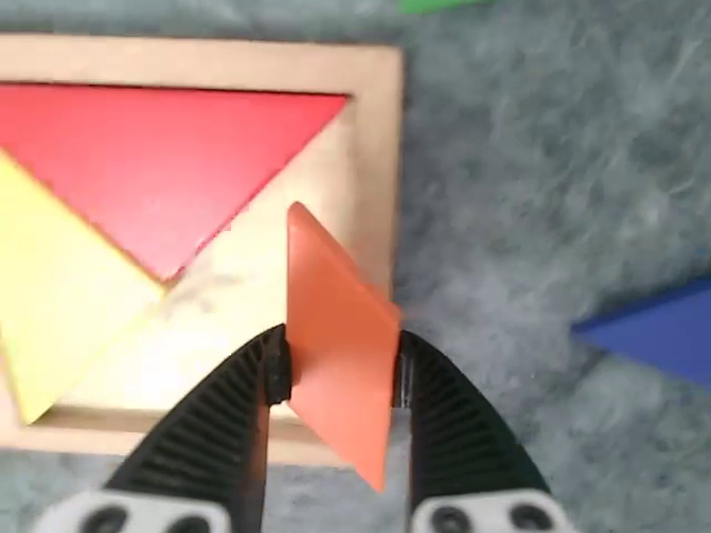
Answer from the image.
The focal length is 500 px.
Q: How far is the red triangle at pixel (167, 144) from point (591, 140), in mm? Answer in JSON.
A: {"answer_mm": 106}
Q: farther from camera: point (189, 37) than point (248, 328)? Answer in JSON.
A: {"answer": false}
Q: How far away from the viewer does the red triangle at pixel (167, 144) sit, in mm? Answer in JSON.
A: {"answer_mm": 124}
